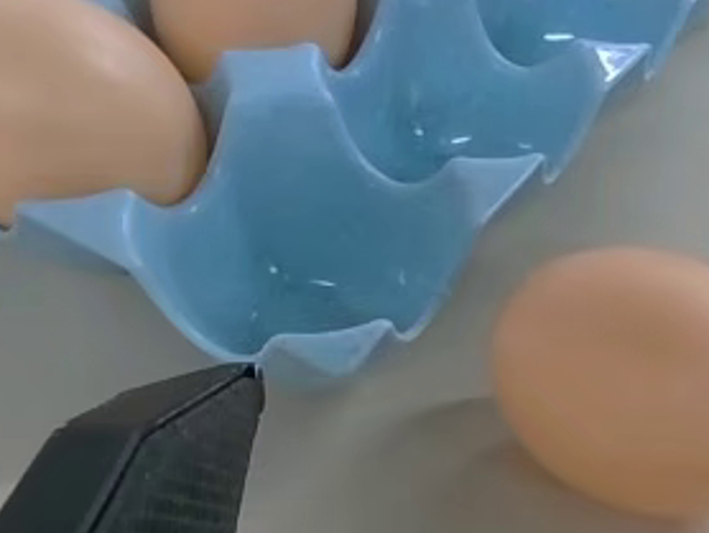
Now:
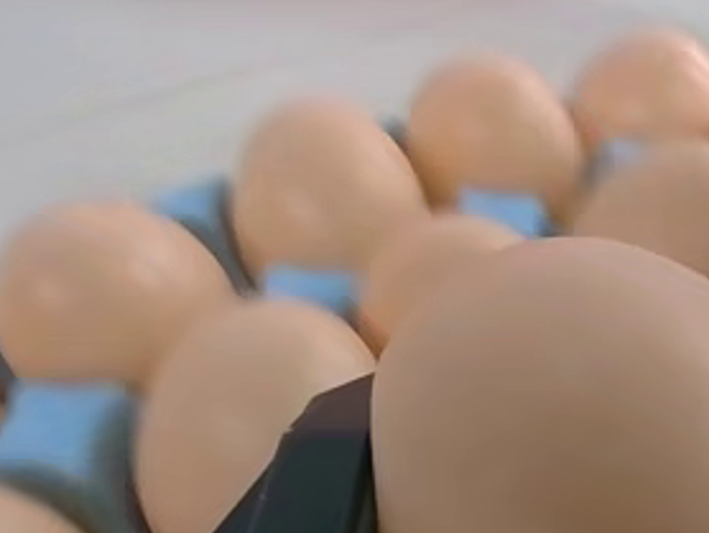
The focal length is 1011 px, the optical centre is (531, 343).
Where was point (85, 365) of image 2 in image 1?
out of view
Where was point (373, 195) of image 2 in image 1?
out of view
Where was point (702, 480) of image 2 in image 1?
out of view
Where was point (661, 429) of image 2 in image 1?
out of view
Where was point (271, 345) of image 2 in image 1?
out of view
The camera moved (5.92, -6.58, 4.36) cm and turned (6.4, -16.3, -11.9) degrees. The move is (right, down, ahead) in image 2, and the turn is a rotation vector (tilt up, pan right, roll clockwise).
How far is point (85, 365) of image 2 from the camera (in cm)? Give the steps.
Same point in image 1: out of view, so can't triangulate
Depth by eye ≈ 16.5 cm
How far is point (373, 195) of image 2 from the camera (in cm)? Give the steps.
Same point in image 1: out of view, so can't triangulate
Depth by eye ≈ 20.0 cm
